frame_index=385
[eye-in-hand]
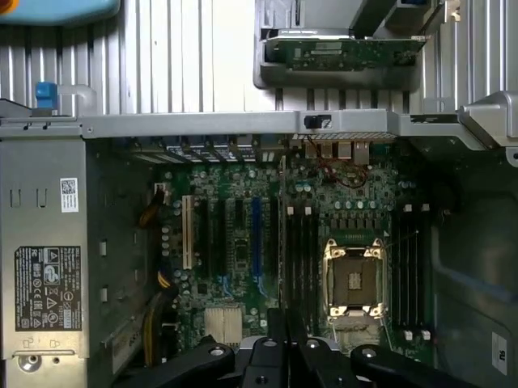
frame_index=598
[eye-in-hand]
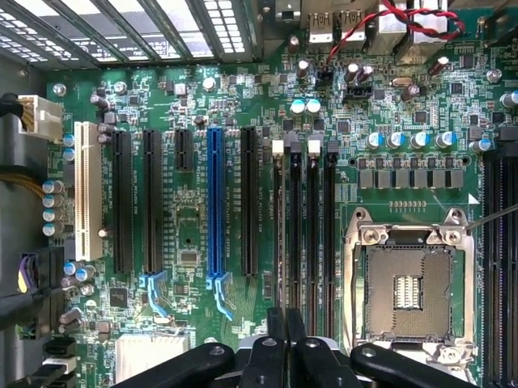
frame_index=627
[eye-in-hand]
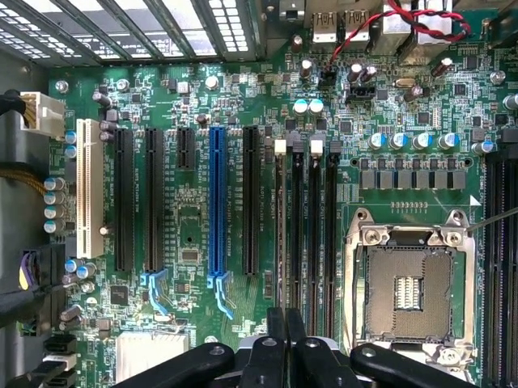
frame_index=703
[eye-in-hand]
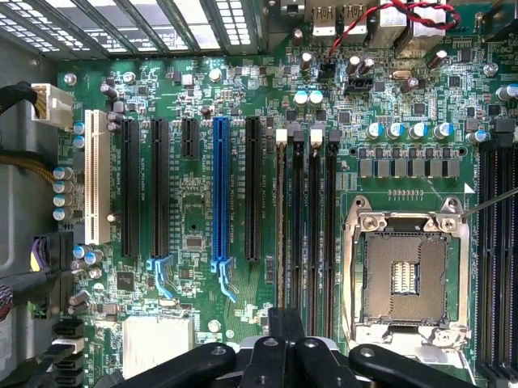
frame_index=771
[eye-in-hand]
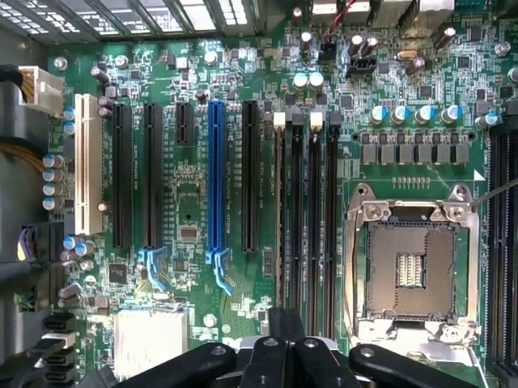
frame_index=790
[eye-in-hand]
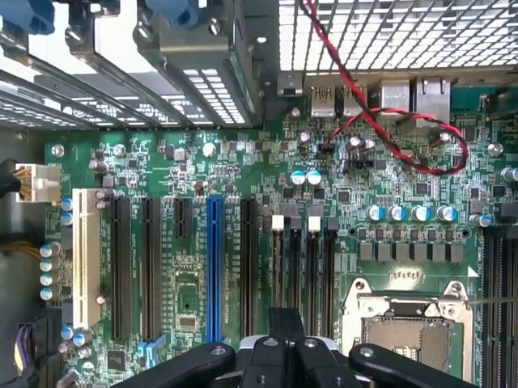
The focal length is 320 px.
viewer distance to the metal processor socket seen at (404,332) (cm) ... 19.1
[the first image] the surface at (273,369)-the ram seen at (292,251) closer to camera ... surface at (273,369)
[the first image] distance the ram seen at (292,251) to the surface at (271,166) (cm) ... 10.5
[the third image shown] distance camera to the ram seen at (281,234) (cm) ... 19.7
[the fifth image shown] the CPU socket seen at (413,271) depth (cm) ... 18.8
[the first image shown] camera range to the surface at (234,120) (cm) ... 23.1
